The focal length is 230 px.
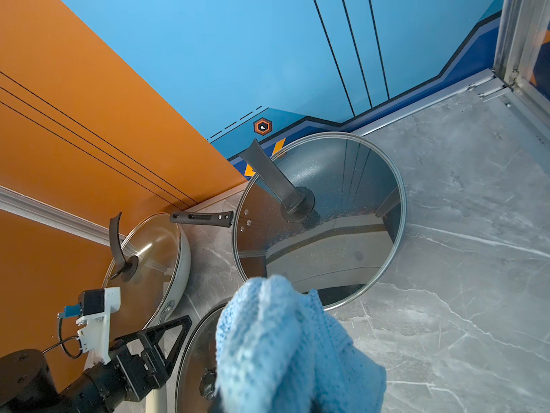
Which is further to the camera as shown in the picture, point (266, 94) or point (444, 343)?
point (266, 94)

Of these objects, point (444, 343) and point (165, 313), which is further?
point (165, 313)

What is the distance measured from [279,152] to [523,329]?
0.426 m

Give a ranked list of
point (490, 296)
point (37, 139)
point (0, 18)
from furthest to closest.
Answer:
point (37, 139) > point (0, 18) > point (490, 296)

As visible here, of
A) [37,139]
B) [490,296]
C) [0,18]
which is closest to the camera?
[490,296]

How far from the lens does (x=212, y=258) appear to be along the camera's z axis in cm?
59.3

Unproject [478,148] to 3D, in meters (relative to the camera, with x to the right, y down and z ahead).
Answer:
(0.330, -0.088, 0.391)

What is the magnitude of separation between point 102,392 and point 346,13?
1.969ft

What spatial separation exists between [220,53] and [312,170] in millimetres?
267

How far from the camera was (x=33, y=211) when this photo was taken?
68.9 cm

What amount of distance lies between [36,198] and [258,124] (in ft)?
2.420

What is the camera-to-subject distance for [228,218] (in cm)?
49.5

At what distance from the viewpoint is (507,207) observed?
1.117 feet

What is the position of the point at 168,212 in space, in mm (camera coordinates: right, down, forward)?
(-371, 17, 787)

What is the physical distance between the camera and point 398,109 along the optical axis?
0.520m

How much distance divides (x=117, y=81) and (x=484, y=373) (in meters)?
0.696

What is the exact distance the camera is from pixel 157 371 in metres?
0.288

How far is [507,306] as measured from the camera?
30.1cm

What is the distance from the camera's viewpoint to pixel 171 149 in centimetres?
56.9

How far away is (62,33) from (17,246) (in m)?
0.628

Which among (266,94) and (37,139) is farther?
(37,139)

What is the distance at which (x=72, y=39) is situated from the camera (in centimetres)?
36.5

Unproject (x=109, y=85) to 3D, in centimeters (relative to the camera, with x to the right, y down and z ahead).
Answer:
(-32.4, -22.0, 43.2)
